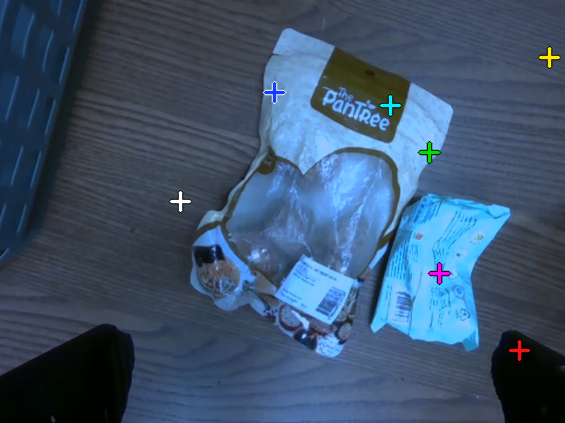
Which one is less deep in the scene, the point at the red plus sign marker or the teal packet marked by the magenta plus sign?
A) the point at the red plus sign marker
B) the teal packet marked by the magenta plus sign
A

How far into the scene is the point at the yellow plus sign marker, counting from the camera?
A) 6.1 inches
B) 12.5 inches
B

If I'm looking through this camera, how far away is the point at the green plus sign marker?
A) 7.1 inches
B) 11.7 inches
B

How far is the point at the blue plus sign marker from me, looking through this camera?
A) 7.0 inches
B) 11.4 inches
B

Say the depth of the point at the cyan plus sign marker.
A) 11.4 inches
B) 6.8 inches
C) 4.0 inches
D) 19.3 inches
A

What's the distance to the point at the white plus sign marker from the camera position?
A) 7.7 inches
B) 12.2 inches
B

